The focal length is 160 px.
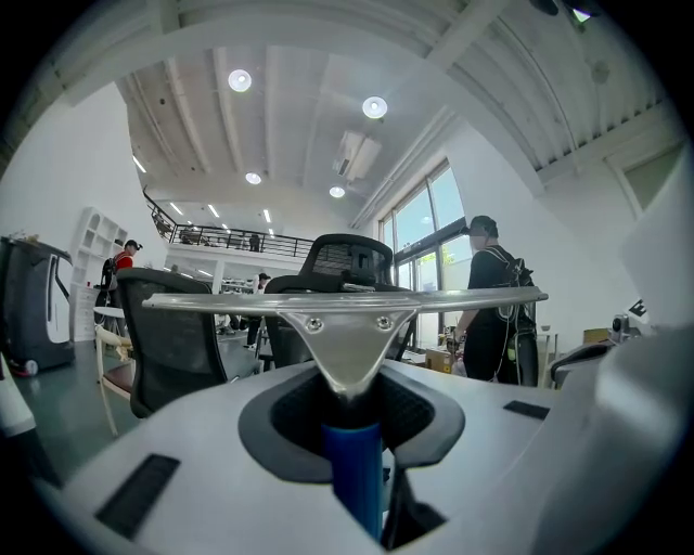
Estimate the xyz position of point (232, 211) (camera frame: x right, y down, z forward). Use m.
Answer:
(-4.202, -2.506, 5.104)

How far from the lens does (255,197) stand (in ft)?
17.066

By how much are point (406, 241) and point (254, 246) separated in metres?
5.040

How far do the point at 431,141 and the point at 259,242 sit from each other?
6.038 metres

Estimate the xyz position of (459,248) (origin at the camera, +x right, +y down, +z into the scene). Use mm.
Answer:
(2209, -600, 2804)

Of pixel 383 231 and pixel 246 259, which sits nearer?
pixel 246 259

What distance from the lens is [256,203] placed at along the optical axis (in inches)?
205.83

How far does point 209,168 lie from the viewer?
169.72 inches

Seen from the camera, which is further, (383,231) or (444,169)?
(383,231)

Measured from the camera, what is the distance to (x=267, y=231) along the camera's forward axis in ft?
18.713

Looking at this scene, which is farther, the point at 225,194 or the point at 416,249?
the point at 225,194

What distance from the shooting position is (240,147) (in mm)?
4044

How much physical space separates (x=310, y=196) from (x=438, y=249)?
16.471 ft

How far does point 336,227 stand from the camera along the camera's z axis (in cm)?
630.3

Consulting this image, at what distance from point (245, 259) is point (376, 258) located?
17.940 feet

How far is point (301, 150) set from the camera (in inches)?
172.14

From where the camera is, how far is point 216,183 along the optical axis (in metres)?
4.560

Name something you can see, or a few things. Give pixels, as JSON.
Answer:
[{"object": "squeegee", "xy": [344, 325]}]
